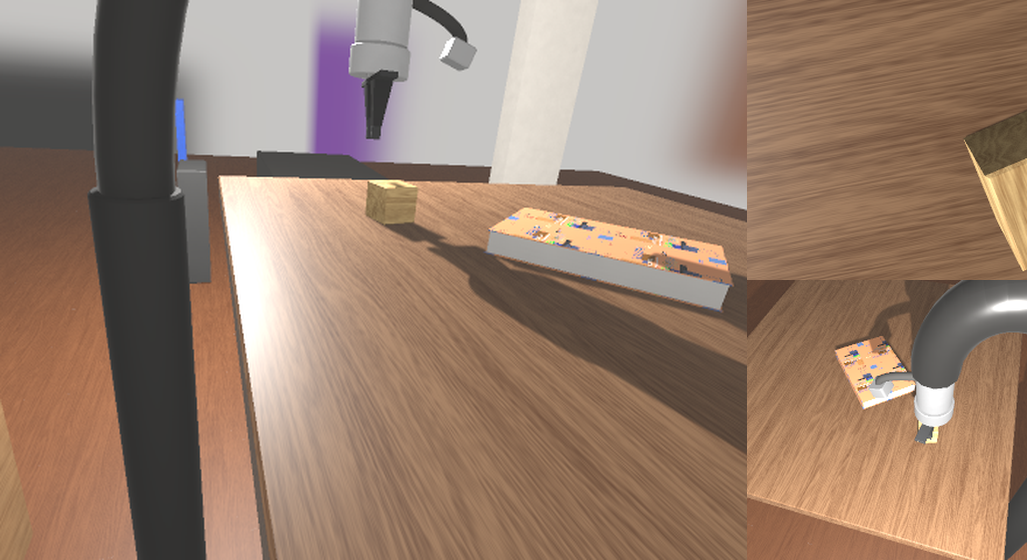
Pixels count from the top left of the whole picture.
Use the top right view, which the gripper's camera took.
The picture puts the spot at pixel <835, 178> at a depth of 182 millimetres.
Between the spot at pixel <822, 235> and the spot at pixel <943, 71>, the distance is 87 millimetres.
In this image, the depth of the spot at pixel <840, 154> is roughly 179 millimetres.
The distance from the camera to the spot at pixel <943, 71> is 169 millimetres.
